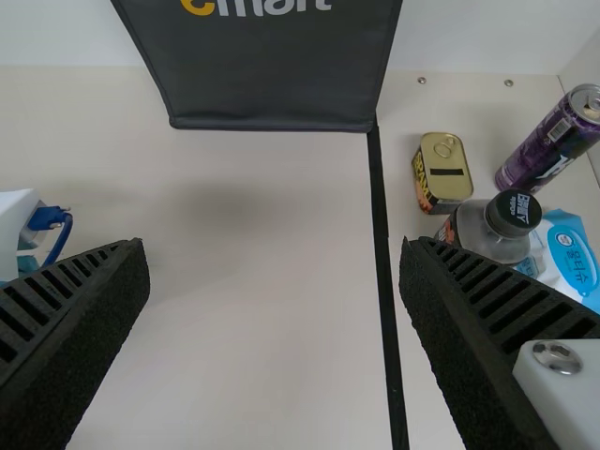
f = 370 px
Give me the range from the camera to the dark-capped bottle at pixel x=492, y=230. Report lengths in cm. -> 31.6
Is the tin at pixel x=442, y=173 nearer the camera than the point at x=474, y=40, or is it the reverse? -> tin at pixel x=442, y=173
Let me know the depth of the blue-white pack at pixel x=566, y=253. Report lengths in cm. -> 41.5
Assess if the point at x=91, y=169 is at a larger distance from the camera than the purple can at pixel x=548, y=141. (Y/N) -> Y
